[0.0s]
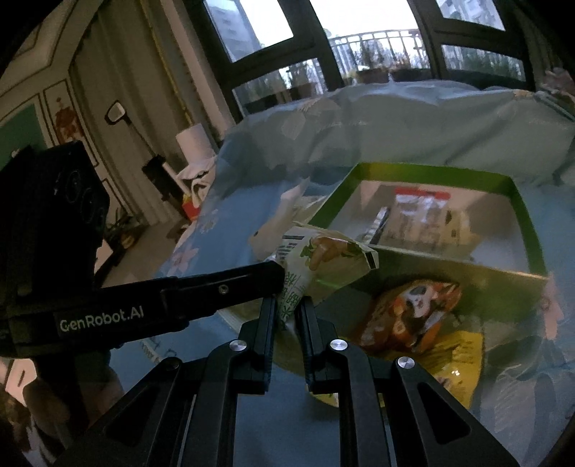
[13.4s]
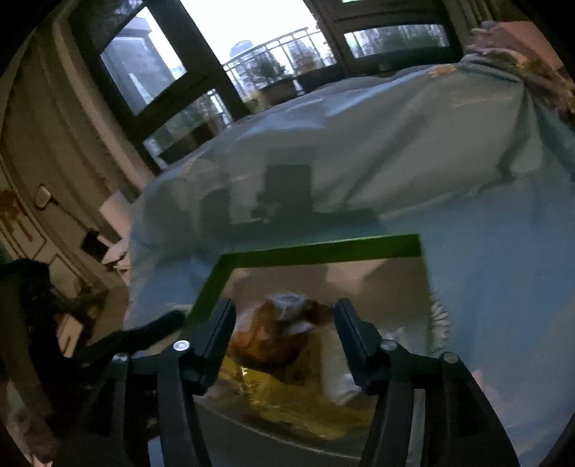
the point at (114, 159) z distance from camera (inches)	36.6
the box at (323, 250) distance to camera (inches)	9.7
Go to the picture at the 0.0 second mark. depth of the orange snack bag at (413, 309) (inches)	5.5
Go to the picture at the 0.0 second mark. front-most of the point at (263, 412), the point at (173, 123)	point at (263, 412)
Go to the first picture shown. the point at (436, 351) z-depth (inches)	5.2
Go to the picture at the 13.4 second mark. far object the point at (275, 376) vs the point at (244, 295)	point at (244, 295)
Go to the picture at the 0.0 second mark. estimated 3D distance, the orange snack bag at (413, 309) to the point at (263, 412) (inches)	6.2
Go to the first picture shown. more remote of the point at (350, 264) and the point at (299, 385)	point at (299, 385)
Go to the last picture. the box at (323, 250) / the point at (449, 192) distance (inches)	9.4
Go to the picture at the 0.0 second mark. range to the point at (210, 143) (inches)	43.3
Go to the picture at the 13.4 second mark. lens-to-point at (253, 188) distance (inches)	16.9
